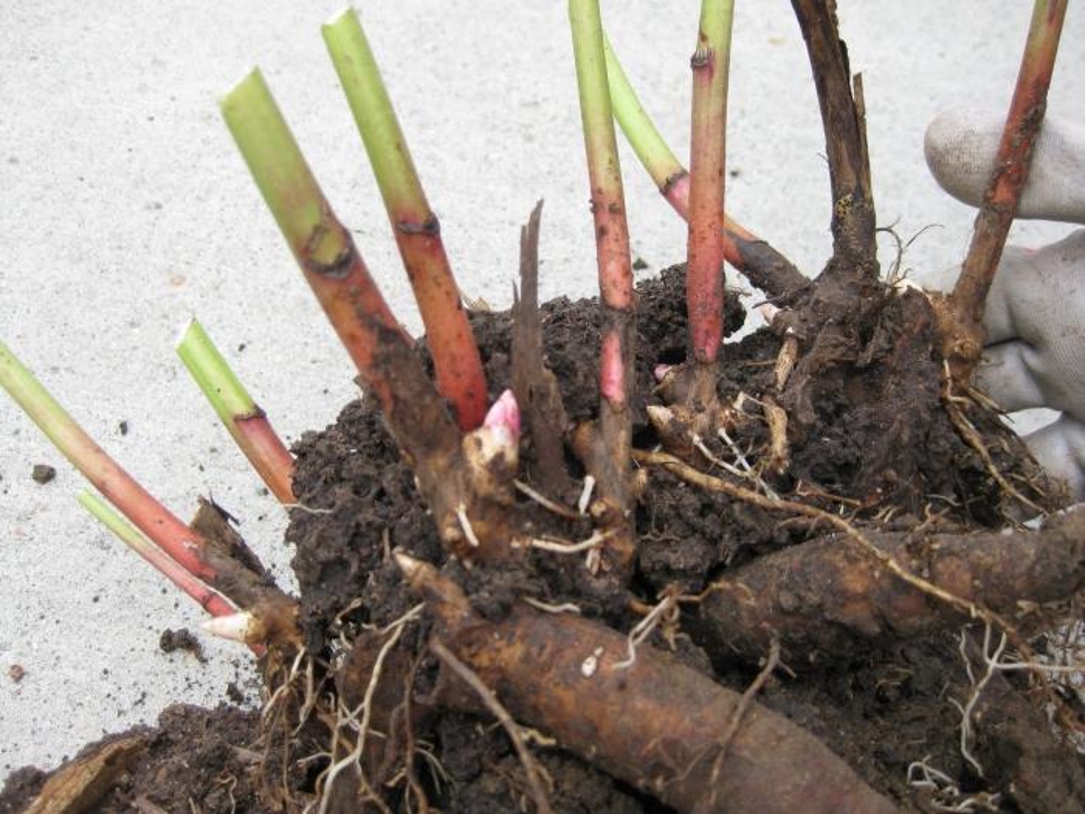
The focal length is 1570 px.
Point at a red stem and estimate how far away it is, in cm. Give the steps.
Position in the image: (707, 202)
Endpoints: (704, 34), (704, 360)
Span in pixels = 360 - 34 = 326 px
Physical span ≈ 8.4 cm
Distance from the camera = focal length · physical span / span in pixels = 1570 · 8.4 / 326 = 40.5 cm
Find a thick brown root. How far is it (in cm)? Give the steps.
Position in the image: (642, 710)
Endpoints: (400, 562), (893, 808)
Span in pixels = √((893 - 400)² + (808 - 562)²) = 551 px
Physical span ≈ 12.7 cm
Distance from the camera = focal length · physical span / span in pixels = 1570 · 12.7 / 551 = 36.2 cm
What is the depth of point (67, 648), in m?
0.528
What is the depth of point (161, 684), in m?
0.525
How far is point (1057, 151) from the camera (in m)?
0.465
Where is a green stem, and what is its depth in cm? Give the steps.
Position in the image: (409, 220)
Endpoints: (341, 16), (478, 425)
Span in pixels = √((478 - 341)² + (425 - 16)²) = 431 px
Physical span ≈ 9.4 cm
Distance from the camera = focal length · physical span / span in pixels = 1570 · 9.4 / 431 = 34.2 cm
